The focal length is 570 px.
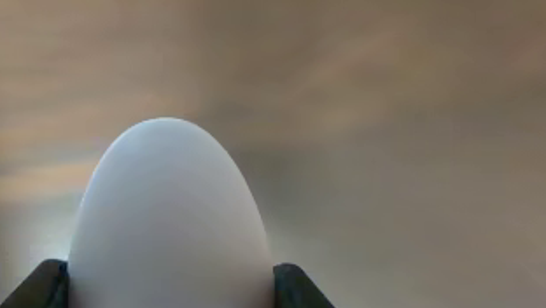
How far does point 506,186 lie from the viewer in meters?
0.281

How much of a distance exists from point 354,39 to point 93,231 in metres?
0.197

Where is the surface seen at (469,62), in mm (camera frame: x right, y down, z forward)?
(86, -42, 272)

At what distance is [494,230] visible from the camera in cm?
28.4

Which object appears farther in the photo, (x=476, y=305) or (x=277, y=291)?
(x=476, y=305)

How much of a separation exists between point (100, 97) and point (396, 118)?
13.7 cm

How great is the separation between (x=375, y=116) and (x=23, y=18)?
0.171m

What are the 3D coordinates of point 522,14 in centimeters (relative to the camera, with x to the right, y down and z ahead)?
(10.9, -6.3, 27.1)

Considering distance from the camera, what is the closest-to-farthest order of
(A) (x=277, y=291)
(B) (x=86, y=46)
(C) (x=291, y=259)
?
(A) (x=277, y=291) → (B) (x=86, y=46) → (C) (x=291, y=259)

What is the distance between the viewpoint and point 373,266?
0.923ft

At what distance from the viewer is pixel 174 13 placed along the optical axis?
257 mm

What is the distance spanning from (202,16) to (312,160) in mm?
84

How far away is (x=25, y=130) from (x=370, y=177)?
6.44 inches

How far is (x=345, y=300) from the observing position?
0.282 m

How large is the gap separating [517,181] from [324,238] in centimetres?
8.9

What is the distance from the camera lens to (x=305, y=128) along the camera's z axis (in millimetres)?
270

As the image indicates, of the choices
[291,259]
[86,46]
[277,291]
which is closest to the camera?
[277,291]

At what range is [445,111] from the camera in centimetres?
27.4

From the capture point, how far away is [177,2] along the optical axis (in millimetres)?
256

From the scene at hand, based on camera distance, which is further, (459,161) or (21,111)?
(459,161)

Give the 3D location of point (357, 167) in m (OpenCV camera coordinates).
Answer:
(0.037, 0.005, 0.274)

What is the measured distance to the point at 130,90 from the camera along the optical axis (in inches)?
10.22

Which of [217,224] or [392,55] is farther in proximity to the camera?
[392,55]
